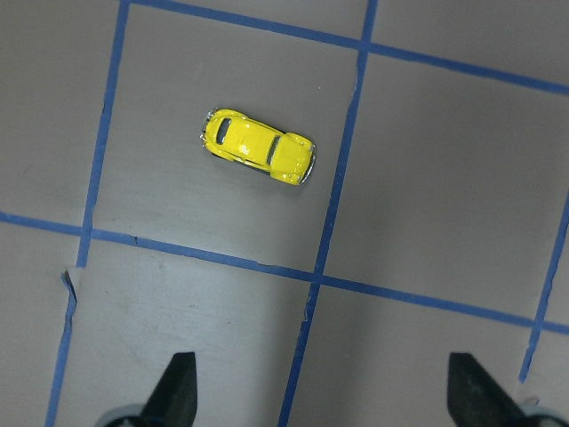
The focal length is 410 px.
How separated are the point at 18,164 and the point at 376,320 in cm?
40.1

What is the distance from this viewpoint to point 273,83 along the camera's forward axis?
41.4cm

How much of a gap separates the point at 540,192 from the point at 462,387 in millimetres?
368

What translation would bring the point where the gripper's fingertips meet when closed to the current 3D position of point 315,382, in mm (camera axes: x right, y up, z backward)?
(18, -120, -279)

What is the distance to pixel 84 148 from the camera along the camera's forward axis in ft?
1.360

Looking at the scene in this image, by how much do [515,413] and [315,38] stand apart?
0.379m

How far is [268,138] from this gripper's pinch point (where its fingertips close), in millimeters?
260

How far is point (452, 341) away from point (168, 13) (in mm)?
444

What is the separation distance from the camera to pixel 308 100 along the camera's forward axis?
0.416 meters

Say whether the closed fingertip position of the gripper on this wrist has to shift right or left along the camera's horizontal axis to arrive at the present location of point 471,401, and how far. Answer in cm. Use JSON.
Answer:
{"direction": "right", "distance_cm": 4.4}

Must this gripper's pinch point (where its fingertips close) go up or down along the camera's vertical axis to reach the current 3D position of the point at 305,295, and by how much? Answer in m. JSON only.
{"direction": "down", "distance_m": 0.027}

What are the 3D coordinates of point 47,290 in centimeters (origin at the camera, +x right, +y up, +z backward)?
(-24.8, -7.8, -42.6)

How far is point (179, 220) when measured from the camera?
42.3 cm

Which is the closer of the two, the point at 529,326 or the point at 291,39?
the point at 291,39

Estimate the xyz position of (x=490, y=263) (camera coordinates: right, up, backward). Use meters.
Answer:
(0.213, -0.051, -0.432)

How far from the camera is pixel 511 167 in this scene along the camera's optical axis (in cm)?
42.4

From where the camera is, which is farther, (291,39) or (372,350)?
(372,350)

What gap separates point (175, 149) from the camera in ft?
1.368

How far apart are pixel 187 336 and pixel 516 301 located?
0.350 m

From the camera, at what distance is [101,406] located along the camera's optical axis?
437 mm

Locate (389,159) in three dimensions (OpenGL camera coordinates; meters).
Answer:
(0.105, 0.057, -0.422)

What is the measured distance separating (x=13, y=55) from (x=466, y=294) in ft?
1.705

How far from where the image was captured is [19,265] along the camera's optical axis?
0.423 m

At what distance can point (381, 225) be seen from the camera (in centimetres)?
42.7
